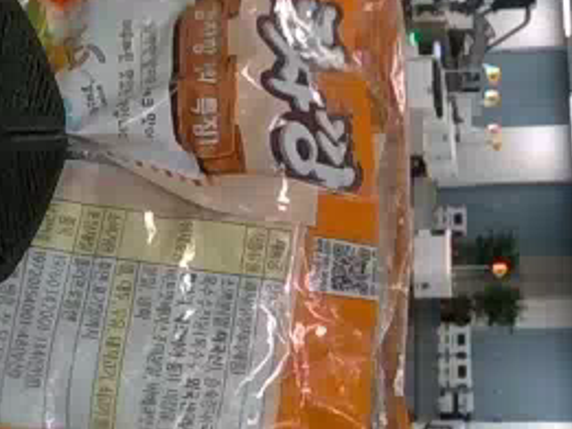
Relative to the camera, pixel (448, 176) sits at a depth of 7.84 m.
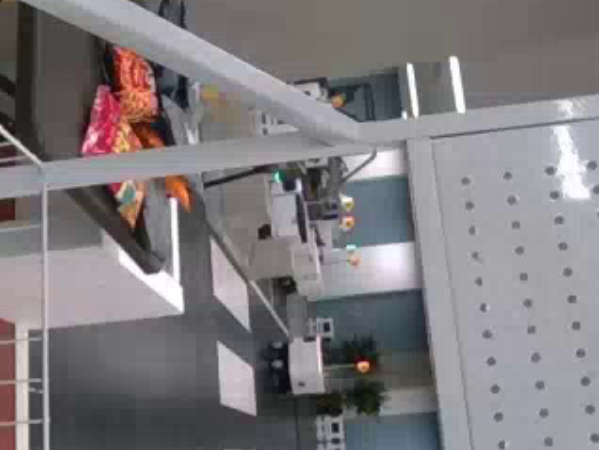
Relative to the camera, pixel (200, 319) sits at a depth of 5.32 m.
